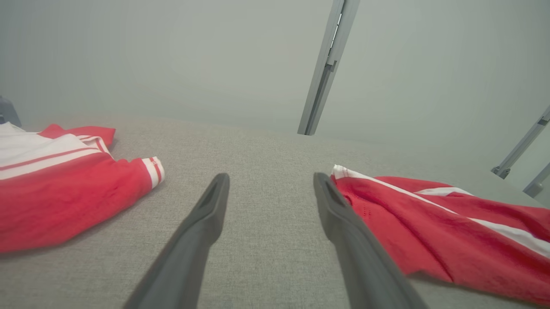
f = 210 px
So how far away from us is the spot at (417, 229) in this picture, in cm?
20.4 centimeters.

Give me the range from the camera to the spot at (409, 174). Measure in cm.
38.3 centimeters.

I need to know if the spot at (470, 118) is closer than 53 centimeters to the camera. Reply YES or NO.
NO.

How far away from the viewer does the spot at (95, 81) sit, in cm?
60.4 centimeters.

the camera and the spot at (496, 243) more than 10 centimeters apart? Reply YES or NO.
YES.

